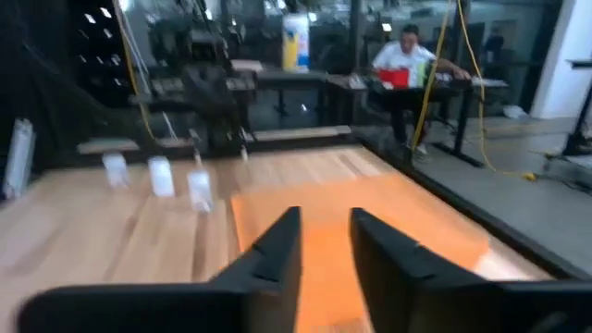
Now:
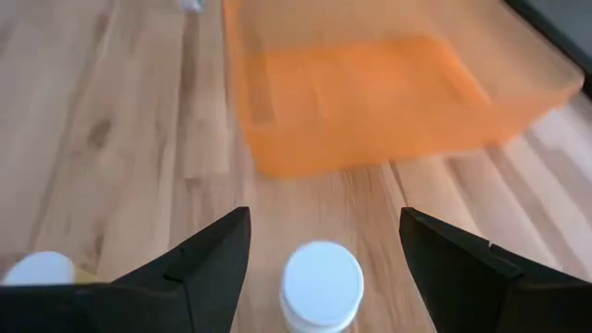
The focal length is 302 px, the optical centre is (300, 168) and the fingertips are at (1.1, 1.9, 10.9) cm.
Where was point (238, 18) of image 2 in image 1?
[241, 215]
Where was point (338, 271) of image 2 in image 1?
out of view
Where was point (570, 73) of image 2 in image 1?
[478, 231]
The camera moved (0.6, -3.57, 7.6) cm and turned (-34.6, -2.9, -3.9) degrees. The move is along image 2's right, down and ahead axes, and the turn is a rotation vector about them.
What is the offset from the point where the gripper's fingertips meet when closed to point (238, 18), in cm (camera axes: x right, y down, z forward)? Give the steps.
Same point in image 1: (241, 215)
Lens distortion: small
Without the rotation = (241, 215) rotated by (34.6, 2.9, 3.9) degrees = (256, 19)
Disparity in x = 256 − 238 = 18 px
Pixels from centre = 256 − 300 = -44 px
Depth = (focal length × move right − pixels from centre × move ahead) / disparity = (302 × 0.6 − (-44) × 7.6) / 18 = (181.2 − (-334.4)) / 18 = 515.6 / 18 = 28.6 cm
Right of the camera ≈ -6.0 cm
Down from the camera ≈ -14.4 cm
Offset = (right, down, depth) − fingertips = (-6.0, -14.4, 28.6) − (1.1, 1.9, 10.9) = (-7.1, -16.3, 17.7) cm
Would closing now pinch that exact spot? no
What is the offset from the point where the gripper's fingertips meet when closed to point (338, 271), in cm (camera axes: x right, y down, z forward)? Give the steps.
Same point in image 1: out of view, so can't triangulate
Estimated depth ≈ 13.6 cm
Right of the camera = (x − centre x) × depth / focal length = (338 − 300) × 13.6 / 302 = 1.7 cm
Down from the camera = (y − centre y) × depth / focal length = (271 − 168) × 13.6 / 302 = 4.6 cm
Offset = (right, down, depth) − fingertips = (1.7, 4.6, 13.6) − (1.1, 1.9, 10.9) = (0.6, 2.7, 2.7) cm
Would closing now pinch that exact spot? no
